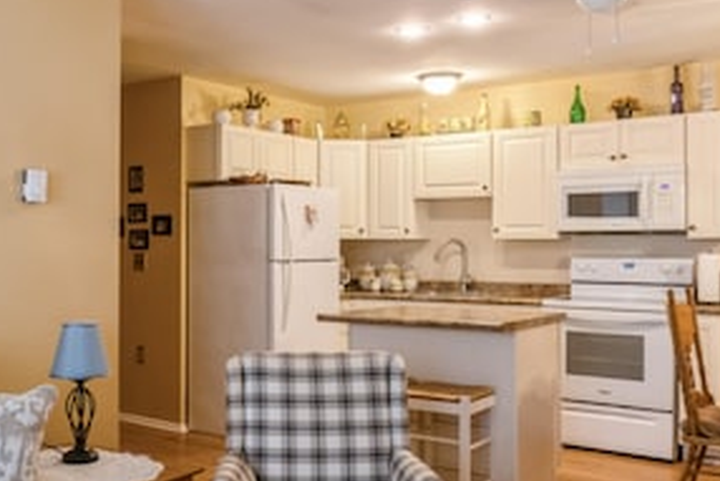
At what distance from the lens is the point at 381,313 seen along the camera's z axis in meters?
4.51

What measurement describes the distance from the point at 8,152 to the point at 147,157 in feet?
9.79

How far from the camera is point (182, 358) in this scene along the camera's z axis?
5699 mm

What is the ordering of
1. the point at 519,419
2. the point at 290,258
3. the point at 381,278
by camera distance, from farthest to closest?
the point at 381,278, the point at 290,258, the point at 519,419

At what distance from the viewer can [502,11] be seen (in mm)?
4337

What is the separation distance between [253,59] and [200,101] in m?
0.73

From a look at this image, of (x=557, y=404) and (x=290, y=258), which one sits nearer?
(x=557, y=404)

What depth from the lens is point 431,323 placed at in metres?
4.16

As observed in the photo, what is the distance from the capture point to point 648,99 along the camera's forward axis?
589 cm

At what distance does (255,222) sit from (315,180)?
3.90 feet

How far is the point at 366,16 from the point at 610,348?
2657 mm

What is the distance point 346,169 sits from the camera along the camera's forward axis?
666 cm

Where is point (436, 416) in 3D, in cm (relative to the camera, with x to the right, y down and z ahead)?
(36, 87, 413)

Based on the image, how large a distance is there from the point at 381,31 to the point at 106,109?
1944mm

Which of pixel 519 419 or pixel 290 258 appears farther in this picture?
pixel 290 258

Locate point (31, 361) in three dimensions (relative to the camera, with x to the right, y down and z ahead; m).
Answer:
(-1.23, 0.45, 2.93)

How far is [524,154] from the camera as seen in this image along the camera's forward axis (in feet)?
19.9

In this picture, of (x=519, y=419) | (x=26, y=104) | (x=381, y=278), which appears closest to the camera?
(x=26, y=104)

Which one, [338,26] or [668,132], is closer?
[338,26]

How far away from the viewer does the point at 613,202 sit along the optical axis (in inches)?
225

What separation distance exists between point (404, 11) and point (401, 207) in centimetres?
249

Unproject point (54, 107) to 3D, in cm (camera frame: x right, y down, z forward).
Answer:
(-118, -51, 303)

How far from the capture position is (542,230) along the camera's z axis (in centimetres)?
604
